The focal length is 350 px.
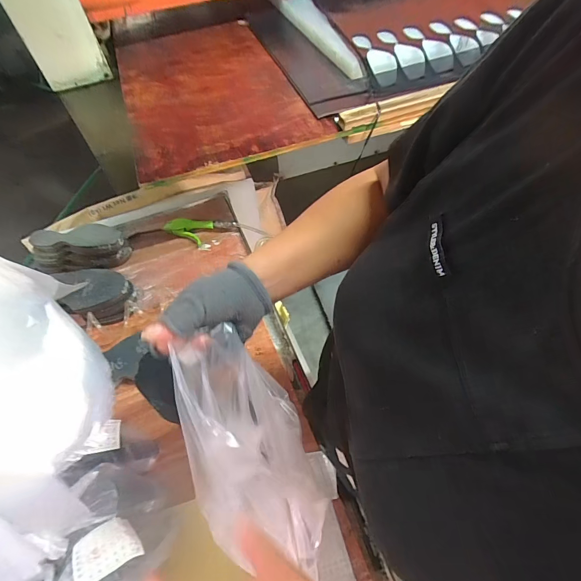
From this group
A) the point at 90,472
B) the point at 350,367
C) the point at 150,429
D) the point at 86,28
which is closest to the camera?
the point at 350,367

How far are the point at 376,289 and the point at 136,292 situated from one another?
2.187ft

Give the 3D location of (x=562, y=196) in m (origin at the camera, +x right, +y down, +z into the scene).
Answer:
(0.130, -0.045, 0.166)

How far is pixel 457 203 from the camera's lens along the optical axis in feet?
0.68

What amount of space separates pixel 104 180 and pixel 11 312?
1185 millimetres

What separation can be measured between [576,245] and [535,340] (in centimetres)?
4.8

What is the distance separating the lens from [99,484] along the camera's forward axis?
41.3 cm

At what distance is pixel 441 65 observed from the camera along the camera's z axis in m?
0.84

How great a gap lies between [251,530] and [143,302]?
0.61 metres

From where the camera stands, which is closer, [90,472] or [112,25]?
[90,472]

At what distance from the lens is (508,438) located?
0.554ft

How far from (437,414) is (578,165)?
0.473 feet

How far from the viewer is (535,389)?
166mm

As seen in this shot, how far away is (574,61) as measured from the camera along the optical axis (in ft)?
0.54

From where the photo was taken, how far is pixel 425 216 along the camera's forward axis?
0.736 feet

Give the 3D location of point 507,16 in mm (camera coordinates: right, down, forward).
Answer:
(548, -692, 874)

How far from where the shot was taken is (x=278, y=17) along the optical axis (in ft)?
3.40

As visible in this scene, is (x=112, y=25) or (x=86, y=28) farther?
(x=112, y=25)

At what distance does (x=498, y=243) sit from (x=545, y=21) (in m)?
0.11

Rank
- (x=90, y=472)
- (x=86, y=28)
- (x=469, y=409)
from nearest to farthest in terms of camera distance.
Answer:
(x=469, y=409) < (x=90, y=472) < (x=86, y=28)

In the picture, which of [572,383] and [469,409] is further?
[469,409]

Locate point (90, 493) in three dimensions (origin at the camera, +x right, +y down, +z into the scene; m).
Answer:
(-0.232, 0.235, 0.402)

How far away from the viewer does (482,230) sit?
0.19 m
